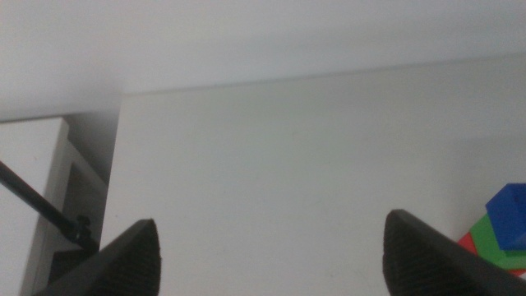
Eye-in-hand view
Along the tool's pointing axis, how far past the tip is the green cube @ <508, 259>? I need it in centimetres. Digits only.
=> 21.5
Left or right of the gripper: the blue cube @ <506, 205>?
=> right
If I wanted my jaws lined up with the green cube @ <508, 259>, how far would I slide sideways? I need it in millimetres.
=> right by 247
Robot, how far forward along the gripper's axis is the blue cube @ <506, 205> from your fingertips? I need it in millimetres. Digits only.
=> 227
